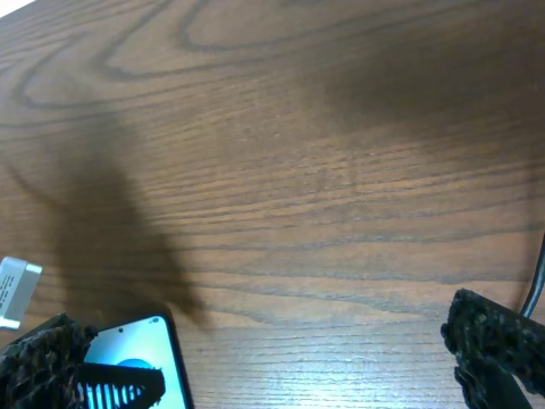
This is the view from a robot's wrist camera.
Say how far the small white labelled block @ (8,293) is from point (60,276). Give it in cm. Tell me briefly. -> Somewhere around 12.1 centimeters.
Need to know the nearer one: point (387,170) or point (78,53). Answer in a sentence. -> Point (387,170) is closest.
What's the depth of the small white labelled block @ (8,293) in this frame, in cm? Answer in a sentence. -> The small white labelled block @ (8,293) sits about 22.0 centimeters away.
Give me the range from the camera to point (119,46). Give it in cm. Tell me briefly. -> Approximately 34.0 centimeters.
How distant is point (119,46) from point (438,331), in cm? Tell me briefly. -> Roughly 35.5 centimeters in a straight line.
